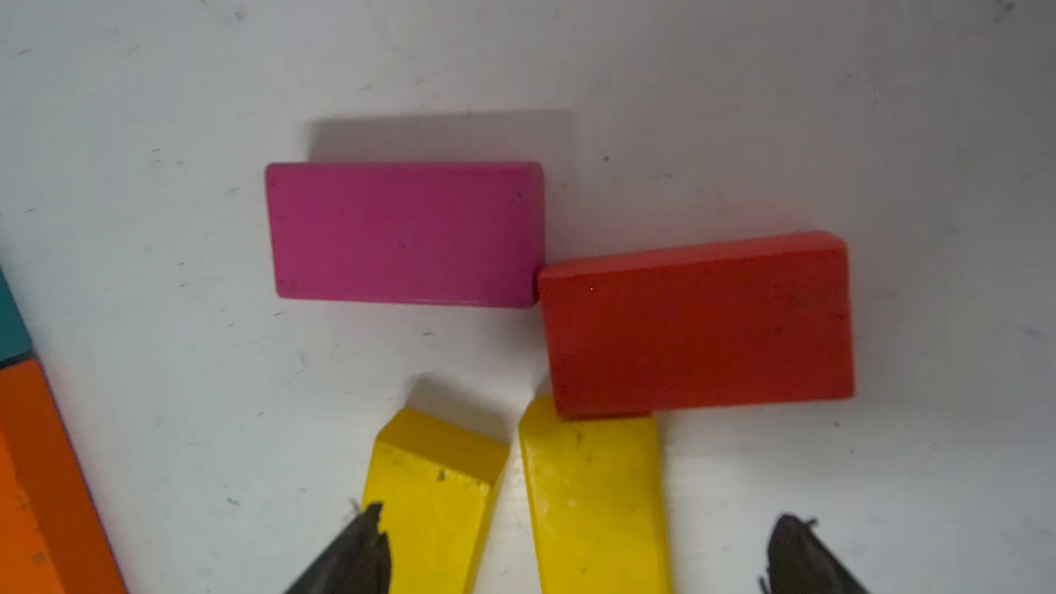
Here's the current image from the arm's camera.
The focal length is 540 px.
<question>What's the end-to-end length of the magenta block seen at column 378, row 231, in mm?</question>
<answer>60 mm</answer>
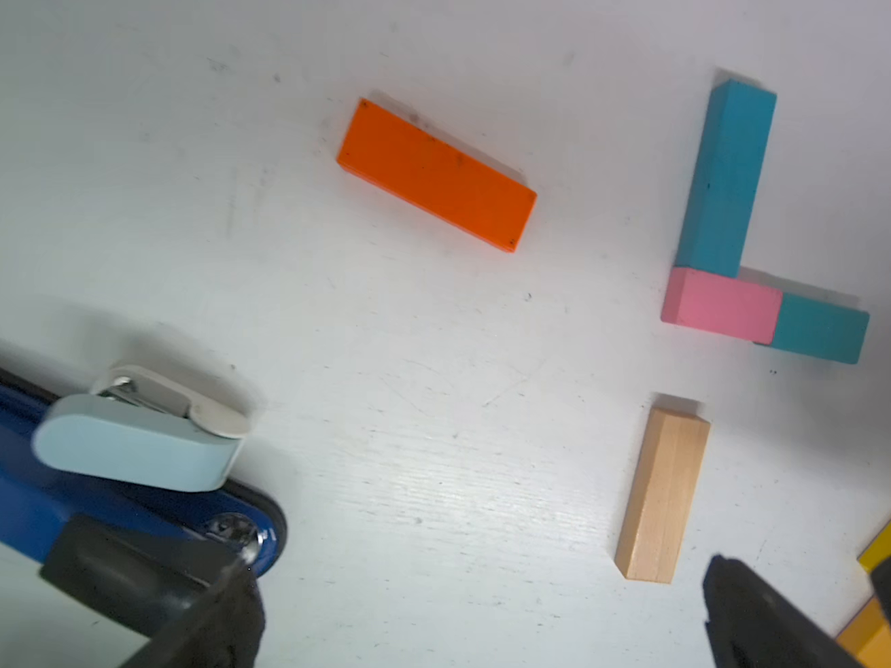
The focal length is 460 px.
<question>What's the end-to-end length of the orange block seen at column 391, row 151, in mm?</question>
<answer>88 mm</answer>
